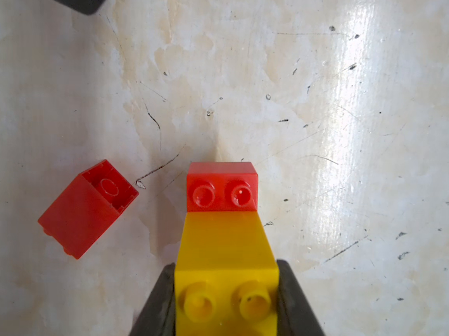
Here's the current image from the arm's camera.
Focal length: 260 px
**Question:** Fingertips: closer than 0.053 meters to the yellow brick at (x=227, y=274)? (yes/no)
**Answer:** yes

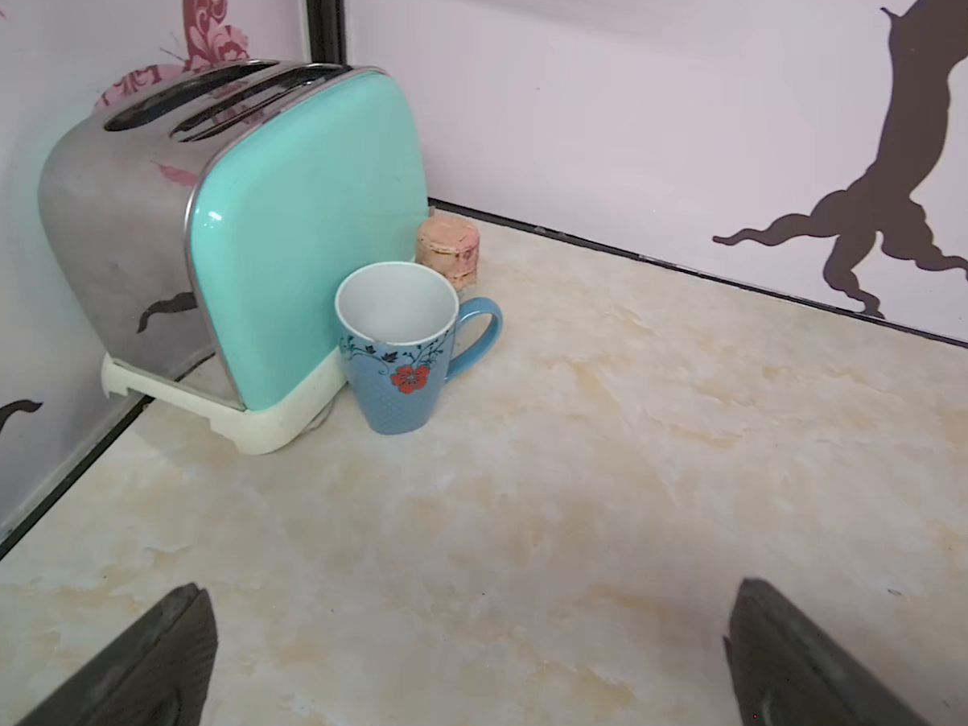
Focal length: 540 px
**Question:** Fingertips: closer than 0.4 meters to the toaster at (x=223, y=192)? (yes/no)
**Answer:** yes

